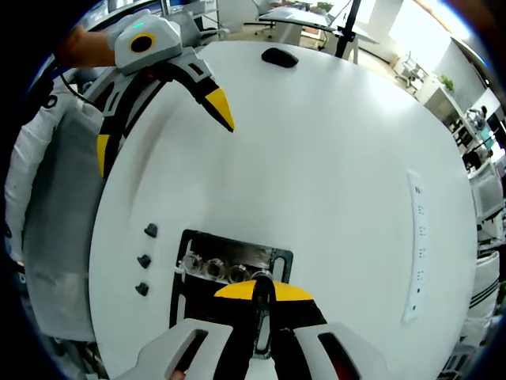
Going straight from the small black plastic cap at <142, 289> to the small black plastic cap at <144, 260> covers 4.1 cm.
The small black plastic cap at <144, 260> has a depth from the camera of 17.1 cm.
